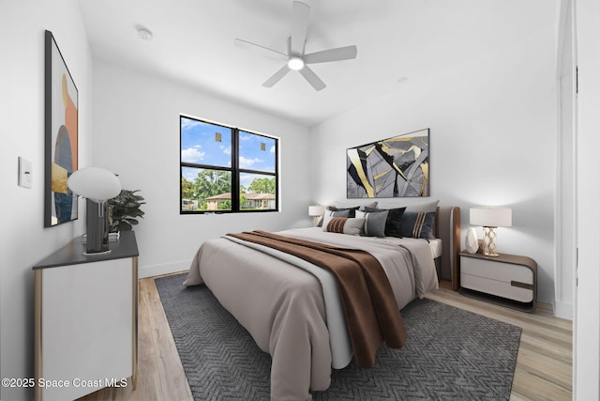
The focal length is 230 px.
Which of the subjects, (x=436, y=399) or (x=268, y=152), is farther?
(x=268, y=152)

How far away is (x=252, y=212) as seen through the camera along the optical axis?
420cm

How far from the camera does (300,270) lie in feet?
4.83

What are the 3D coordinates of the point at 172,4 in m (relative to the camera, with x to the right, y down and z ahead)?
(-1.11, -1.70, 1.96)

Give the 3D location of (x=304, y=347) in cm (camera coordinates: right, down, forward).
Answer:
(2, 73, 112)

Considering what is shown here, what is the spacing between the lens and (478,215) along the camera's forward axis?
231 centimetres

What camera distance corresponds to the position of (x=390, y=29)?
2.23 meters

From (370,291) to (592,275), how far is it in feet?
3.56

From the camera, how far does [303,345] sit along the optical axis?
112 cm

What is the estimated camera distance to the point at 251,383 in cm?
129

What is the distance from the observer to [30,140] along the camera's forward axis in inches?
42.1

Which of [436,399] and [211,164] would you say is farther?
[211,164]

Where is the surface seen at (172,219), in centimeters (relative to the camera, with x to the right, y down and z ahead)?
(-187, 28, 332)

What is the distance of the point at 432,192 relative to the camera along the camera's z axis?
122 inches

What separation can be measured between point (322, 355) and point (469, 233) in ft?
7.47

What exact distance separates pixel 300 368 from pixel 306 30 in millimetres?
2497

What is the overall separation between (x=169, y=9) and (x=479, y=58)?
11.1 feet

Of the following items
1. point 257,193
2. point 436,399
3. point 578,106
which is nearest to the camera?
point 578,106

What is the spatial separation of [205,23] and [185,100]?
58.1 inches

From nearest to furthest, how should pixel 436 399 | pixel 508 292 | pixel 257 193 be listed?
pixel 436 399, pixel 508 292, pixel 257 193

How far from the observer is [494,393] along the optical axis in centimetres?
121

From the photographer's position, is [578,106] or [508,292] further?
[508,292]

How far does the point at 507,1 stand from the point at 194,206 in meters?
4.26
